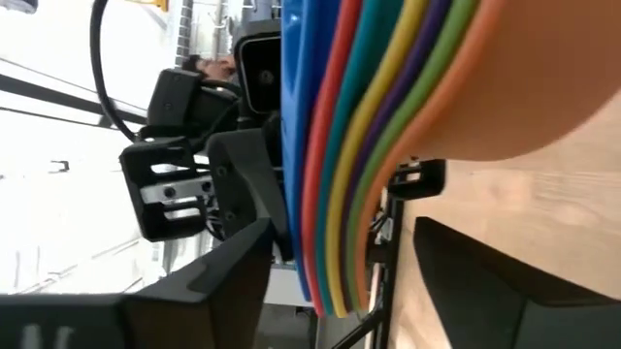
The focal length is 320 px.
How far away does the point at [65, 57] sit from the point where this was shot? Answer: 266.5cm
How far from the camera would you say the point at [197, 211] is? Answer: 19.5cm
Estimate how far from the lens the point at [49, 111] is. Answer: 158.9cm
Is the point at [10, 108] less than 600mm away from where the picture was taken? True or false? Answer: False
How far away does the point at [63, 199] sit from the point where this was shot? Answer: 284.4cm
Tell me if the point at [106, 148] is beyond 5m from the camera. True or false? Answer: False
